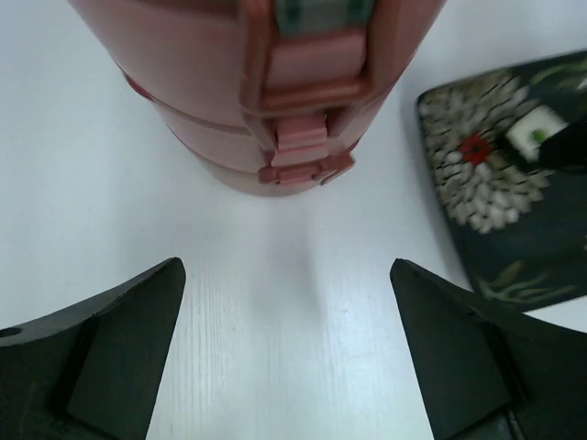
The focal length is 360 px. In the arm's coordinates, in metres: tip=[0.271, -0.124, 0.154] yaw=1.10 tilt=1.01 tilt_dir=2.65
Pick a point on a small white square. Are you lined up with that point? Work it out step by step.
Small white square: at (541, 124)
Where the gripper would land if lowered vertically: (284, 271)
Gap right in the image ≈ 0.204 m
Gap up in the image ≈ 0.120 m
Image right, in the arm's axes = (cos(yaw), sin(yaw)) = (cos(1.10), sin(1.10)) = (0.454, 0.891)
Image up, in the arm's axes = (-sin(yaw), cos(yaw)) = (-0.891, 0.454)
Move = gap right * image right + gap up * image up = 0.204 * (0.454, 0.891) + 0.120 * (-0.891, 0.454) = (-0.014, 0.236) m
New position = tip + move = (0.271, -0.124) + (-0.014, 0.236) = (0.257, 0.112) m
Distance to move = sqrt((-0.014)^2 + 0.236^2) = 0.236 m
Lined up (within 0.02 m)? 0.236 >= 0.02, so no
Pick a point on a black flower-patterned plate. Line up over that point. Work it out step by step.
Black flower-patterned plate: at (516, 222)
Where the gripper would land if lowered vertically: (284, 271)
Gap right in the image ≈ 0.194 m
Gap up in the image ≈ 0.043 m
Image right, in the arm's axes = (cos(yaw), sin(yaw)) = (cos(1.10), sin(1.10)) = (0.454, 0.891)
Image up, in the arm's axes = (-sin(yaw), cos(yaw)) = (-0.891, 0.454)
Move = gap right * image right + gap up * image up = 0.194 * (0.454, 0.891) + 0.043 * (-0.891, 0.454) = (0.050, 0.192) m
New position = tip + move = (0.271, -0.124) + (0.050, 0.192) = (0.321, 0.068) m
Distance to move = sqrt(0.050^2 + 0.192^2) = 0.198 m
Lined up to begin with (within 0.02 m)? 0.198 >= 0.02, so no
